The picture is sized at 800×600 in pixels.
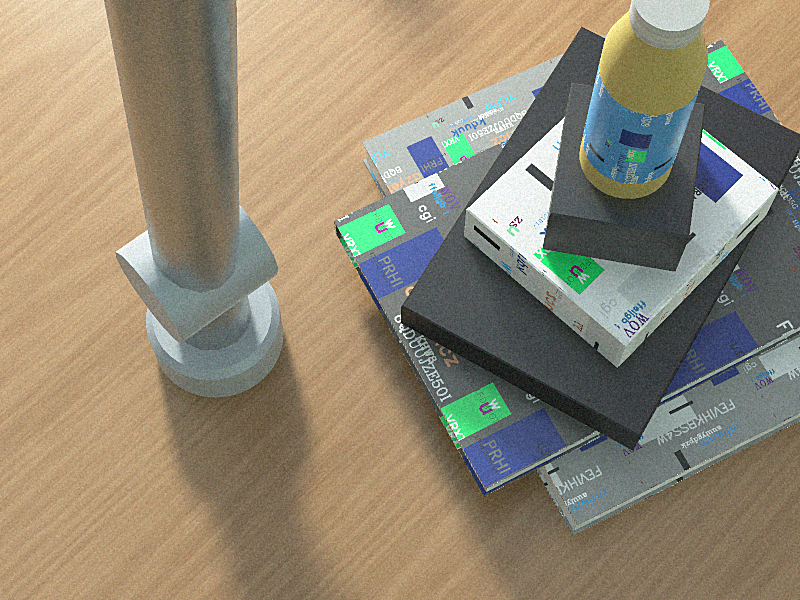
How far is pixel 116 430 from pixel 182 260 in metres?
0.173

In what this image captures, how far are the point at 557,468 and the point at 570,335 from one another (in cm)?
6.9

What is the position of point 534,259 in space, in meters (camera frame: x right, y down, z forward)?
(0.066, -0.020, 0.746)

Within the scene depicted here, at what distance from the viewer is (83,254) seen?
0.848 m

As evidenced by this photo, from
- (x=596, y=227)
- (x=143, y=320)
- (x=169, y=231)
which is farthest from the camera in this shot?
(x=143, y=320)

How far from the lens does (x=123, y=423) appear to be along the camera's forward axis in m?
0.809

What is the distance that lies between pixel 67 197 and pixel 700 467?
0.378 m

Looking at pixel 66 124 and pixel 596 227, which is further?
pixel 66 124

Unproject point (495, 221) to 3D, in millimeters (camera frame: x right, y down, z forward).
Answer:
(47, -39, 754)

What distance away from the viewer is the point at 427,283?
0.775 meters

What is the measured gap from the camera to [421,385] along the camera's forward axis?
2.606ft

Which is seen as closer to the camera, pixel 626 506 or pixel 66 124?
pixel 626 506

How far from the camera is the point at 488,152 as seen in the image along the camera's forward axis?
0.831 meters

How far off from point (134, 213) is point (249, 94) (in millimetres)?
98

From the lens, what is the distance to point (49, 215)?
0.857 m

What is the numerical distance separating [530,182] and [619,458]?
0.148 metres

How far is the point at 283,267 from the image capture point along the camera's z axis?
0.845 m

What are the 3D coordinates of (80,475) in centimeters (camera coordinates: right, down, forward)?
(-16.6, 9.1, 79.8)

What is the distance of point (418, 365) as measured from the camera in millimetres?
783

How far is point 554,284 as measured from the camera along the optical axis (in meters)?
0.742

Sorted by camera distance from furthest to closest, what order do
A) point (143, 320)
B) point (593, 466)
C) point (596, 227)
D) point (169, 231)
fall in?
point (143, 320)
point (593, 466)
point (596, 227)
point (169, 231)

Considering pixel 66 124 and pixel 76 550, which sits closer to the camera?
pixel 76 550

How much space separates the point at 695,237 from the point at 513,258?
0.090 m
